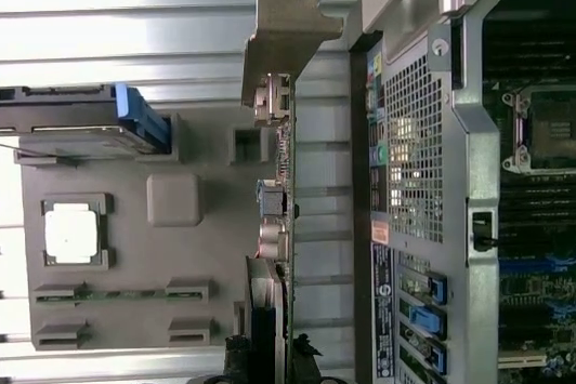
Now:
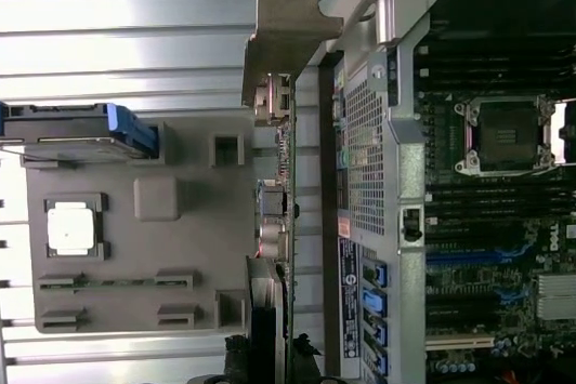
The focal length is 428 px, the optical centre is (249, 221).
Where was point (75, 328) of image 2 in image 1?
[76, 345]
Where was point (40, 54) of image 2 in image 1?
[37, 38]
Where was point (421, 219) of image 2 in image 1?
[494, 224]
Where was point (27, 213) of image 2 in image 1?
[22, 216]
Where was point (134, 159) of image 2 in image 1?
[144, 155]
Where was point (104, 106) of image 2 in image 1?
[112, 88]
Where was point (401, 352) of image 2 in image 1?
[466, 382]
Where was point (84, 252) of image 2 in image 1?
[87, 260]
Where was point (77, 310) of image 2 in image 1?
[78, 325]
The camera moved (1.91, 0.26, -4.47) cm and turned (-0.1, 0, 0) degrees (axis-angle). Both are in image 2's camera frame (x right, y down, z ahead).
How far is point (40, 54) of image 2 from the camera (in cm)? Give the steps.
Same point in image 1: (37, 38)
Lens distortion: small
Without the rotation = (37, 38) rotated by (0.1, 0, 0) degrees = (37, 37)
Shift in y = 37 - 54 = -17 px
Pixels from centre = 37 - 221 = -184 px
Depth = (focal length * move down - pixels from centre * move ahead) / shift = (428 * 0.26 - (-184) * (-4.47)) / (-17) = (111.28 - 822.48) / (-17) = -711.2 / (-17) = 41.8 cm
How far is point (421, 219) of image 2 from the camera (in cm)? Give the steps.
Same point in image 1: (494, 224)
Lens distortion: small
Without the rotation = (494, 224) rotated by (0.1, 0, 0) degrees = (494, 223)
Shift in x = 494 - 421 = 73 px
Pixels from centre = 494 - 249 = 245 px
Depth = (focal length * move right - pixels from centre * move ahead) / shift = (428 * 1.91 - 245 * (-4.47)) / 73 = (817.48 - (-1095.15)) / 73 = 1912.63 / 73 = 26.2 cm
